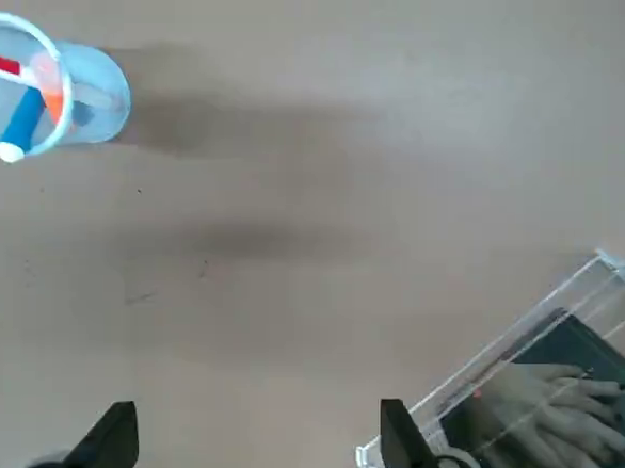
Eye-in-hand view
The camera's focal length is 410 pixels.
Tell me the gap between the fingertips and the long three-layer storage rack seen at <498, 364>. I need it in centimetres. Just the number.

33.2

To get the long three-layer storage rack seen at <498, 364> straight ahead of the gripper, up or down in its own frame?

down

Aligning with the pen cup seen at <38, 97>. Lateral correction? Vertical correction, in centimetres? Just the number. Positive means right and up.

[-18.0, +15.8]

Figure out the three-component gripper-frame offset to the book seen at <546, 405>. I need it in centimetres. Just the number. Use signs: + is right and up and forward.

[+22.3, -8.8, +17.3]

